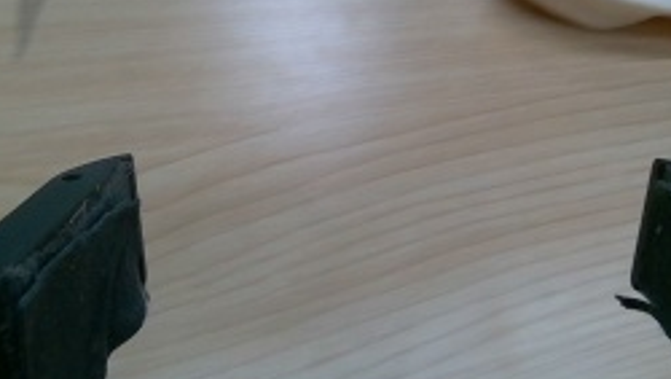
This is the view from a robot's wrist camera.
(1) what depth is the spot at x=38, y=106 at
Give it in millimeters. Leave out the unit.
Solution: 178
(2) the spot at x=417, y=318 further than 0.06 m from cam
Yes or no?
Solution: Yes.
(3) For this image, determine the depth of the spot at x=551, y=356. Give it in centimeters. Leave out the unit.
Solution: 14.0
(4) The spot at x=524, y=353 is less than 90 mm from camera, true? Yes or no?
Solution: No.
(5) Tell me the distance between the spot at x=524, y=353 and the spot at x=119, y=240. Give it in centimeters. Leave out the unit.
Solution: 10.0
